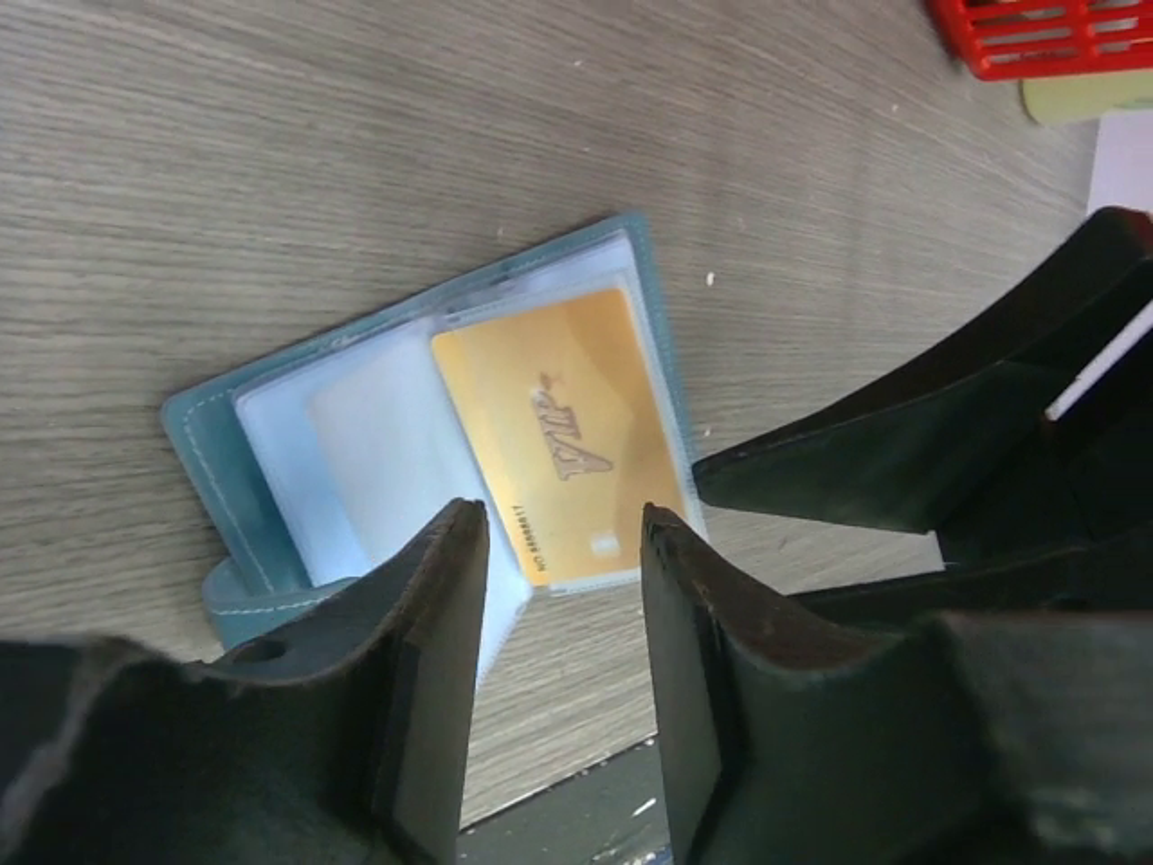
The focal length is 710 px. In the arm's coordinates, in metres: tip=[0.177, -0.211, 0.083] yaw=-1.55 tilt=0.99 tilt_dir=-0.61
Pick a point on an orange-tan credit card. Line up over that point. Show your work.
Orange-tan credit card: at (550, 388)
Where the gripper would land: (419, 482)
Offset right in the image ~ 0.024 m
Offset up in the image ~ 0.026 m
Image right, in the arm's axes = (cos(yaw), sin(yaw)) = (cos(-1.55), sin(-1.55)) = (0.021, -1.000)
Image up, in the arm's axes = (-sin(yaw), cos(yaw)) = (1.000, 0.021)
Move = offset right * image right + offset up * image up = 0.024 * (0.021, -1.000) + 0.026 * (1.000, 0.021) = (0.027, -0.023) m
Goal = tip + move = (0.177, -0.211) + (0.027, -0.023) = (0.204, -0.234) m
Length of the move = sqrt(0.027**2 + (-0.023)**2) = 0.035 m
Lined up to begin with (within 0.02 m)? 0.035 >= 0.02, so no
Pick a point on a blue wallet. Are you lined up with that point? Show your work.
Blue wallet: at (258, 590)
Where the gripper would land: (419, 482)
Offset right in the image ~ -0.041 m
Offset up in the image ~ -0.022 m
Image right, in the arm's axes = (cos(yaw), sin(yaw)) = (cos(-1.55), sin(-1.55)) = (0.021, -1.000)
Image up, in the arm's axes = (-sin(yaw), cos(yaw)) = (1.000, 0.021)
Move = offset right * image right + offset up * image up = -0.041 * (0.021, -1.000) + (-0.022) * (1.000, 0.021) = (-0.023, 0.041) m
Goal = tip + move = (0.177, -0.211) + (-0.023, 0.041) = (0.154, -0.170) m
Length of the move = sqrt((-0.023)**2 + 0.041**2) = 0.047 m
Lined up (within 0.02 m)? 0.047 >= 0.02, so no
